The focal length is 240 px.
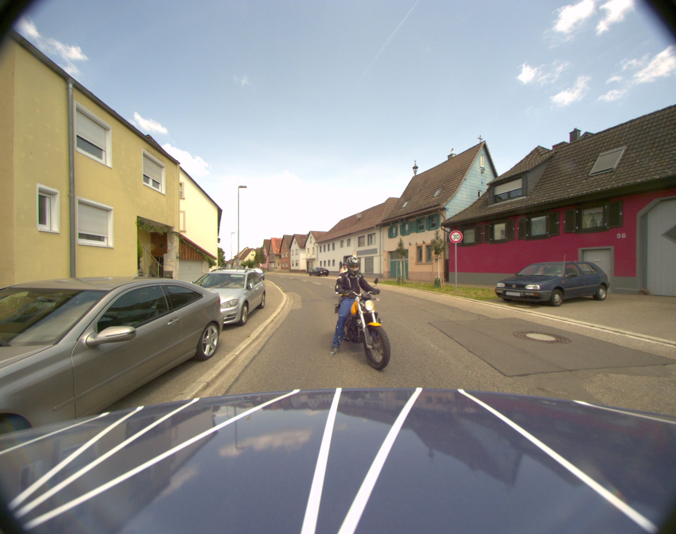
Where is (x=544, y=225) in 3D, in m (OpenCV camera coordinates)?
(10.81, -2.29, 12.50)

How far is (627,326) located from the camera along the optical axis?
5.63m

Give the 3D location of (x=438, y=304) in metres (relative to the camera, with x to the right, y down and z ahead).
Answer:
(3.95, 1.37, 9.46)

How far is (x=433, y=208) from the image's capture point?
19.2 meters

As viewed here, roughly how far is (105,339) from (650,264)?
16.8m

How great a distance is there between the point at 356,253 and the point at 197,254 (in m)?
17.1

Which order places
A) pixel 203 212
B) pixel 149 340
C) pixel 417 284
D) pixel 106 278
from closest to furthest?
1. pixel 149 340
2. pixel 106 278
3. pixel 417 284
4. pixel 203 212

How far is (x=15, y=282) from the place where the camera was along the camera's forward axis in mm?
5514

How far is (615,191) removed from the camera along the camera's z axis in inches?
371

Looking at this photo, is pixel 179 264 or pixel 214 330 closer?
pixel 214 330

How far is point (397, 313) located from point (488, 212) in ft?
36.6

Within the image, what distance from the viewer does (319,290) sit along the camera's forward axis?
1675 centimetres

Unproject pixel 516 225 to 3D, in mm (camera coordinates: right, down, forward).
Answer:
(10155, -2511, 13582)

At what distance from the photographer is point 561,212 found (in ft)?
38.4

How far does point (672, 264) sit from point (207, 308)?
15.5 meters

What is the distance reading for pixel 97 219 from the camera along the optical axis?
25.4 feet

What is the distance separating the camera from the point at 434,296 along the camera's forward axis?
11.6 meters

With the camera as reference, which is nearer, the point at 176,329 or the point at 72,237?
the point at 176,329

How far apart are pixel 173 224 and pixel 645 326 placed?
1705cm

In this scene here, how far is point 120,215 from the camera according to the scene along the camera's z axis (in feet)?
28.0

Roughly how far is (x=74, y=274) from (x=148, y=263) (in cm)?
550

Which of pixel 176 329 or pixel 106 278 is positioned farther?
pixel 106 278

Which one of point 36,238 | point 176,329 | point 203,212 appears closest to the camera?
point 176,329
